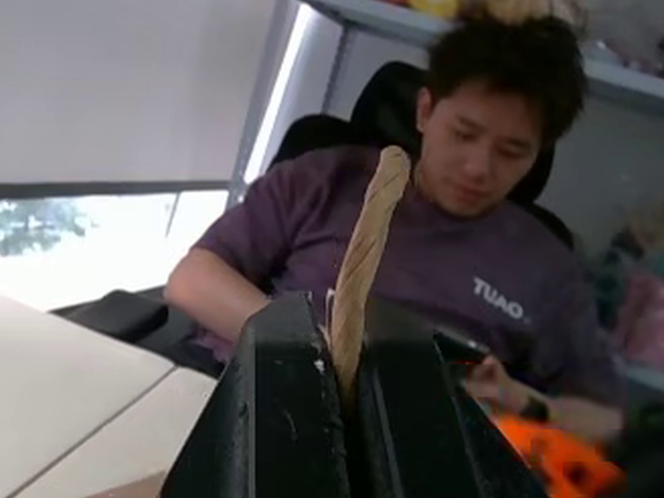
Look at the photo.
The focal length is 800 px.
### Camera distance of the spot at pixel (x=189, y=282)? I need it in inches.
42in

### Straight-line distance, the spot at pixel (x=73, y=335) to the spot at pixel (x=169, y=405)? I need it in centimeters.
13cm

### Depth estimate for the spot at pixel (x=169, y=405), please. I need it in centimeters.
58cm

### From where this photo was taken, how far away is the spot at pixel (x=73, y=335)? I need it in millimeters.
652mm

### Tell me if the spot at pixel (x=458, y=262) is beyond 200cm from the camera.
no

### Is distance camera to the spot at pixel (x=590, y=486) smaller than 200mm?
no

